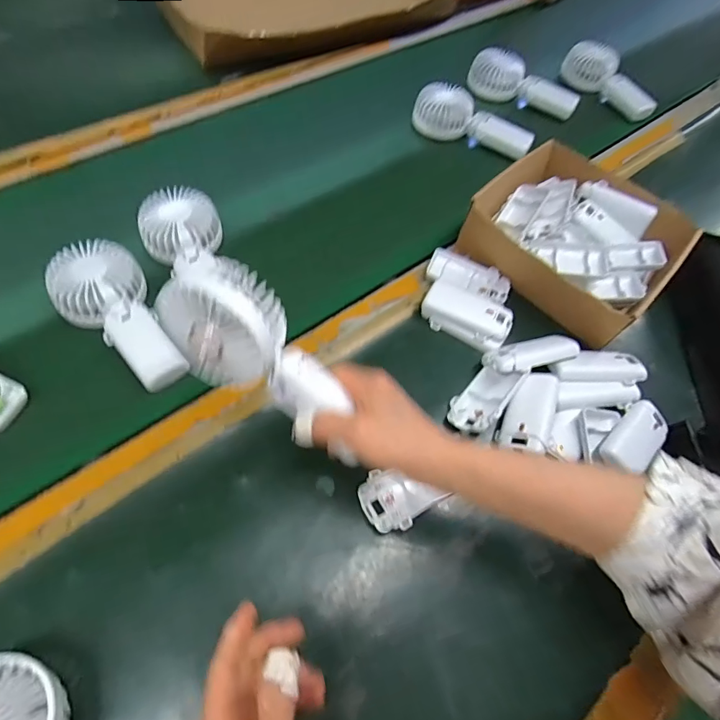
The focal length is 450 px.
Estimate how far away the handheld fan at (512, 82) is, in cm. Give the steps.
Edges: (470, 66), (579, 102)
Physical size ≈ 19.3 cm
Size in pixels = √((579 - 470)² + (102 - 66)²) = 115 px
Depth = focal length × physical size / size in pixels = 450 × 19.3 / 115 = 75.5 cm
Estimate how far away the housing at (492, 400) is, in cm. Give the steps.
Edges: (447, 422), (528, 374)
Physical size ≈ 9.1 cm
Size in pixels = √((528 - 447)² + (422 - 374)²) = 94 px
Depth = focal length × physical size / size in pixels = 450 × 9.1 / 94 = 43.6 cm
